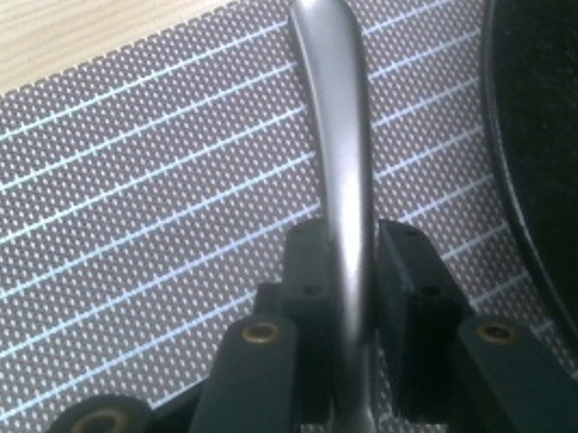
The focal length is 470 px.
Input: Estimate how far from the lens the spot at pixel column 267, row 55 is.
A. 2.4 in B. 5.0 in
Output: B
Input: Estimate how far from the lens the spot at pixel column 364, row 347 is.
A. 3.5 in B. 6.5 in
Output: A
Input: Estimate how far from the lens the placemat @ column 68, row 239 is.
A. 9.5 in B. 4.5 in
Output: B
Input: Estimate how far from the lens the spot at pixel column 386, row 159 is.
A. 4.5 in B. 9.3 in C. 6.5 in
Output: A
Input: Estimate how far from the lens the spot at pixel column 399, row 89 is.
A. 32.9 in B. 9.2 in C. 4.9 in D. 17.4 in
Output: C
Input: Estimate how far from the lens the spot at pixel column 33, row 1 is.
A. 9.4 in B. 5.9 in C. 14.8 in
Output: B
